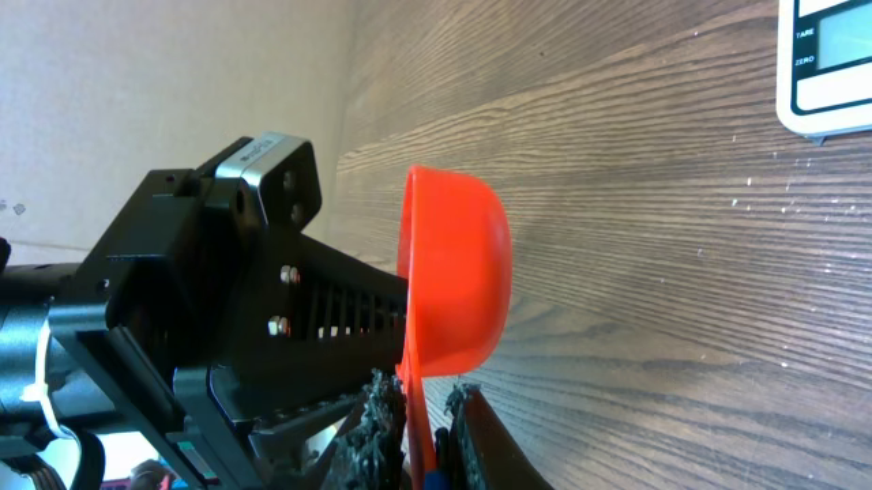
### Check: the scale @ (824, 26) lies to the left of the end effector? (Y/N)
N

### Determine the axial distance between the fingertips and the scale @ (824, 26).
115 mm

